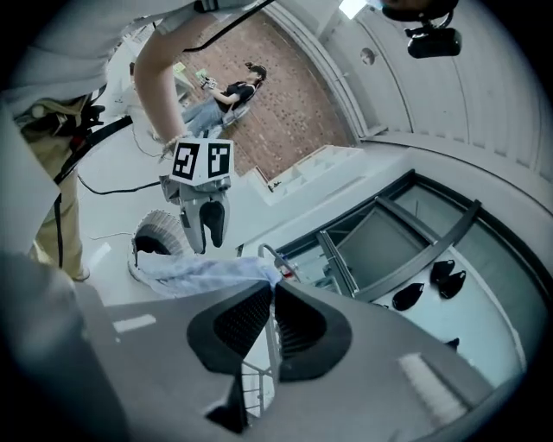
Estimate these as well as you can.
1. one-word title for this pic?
Laundry
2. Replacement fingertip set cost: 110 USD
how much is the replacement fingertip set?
110 USD
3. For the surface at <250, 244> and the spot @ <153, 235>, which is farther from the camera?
surface at <250, 244>
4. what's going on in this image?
A fisheye wrist view shows a gripper at a light blue cloth, with a second gripper carrying black-and-white markers nearby, a person standing at left and another seated on a brick-patterned floor in the background.
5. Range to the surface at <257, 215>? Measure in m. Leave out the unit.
1.42
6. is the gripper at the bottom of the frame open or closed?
It's closed or nearly so, with the two black fingertips meeting around the end of a light blue cloth.
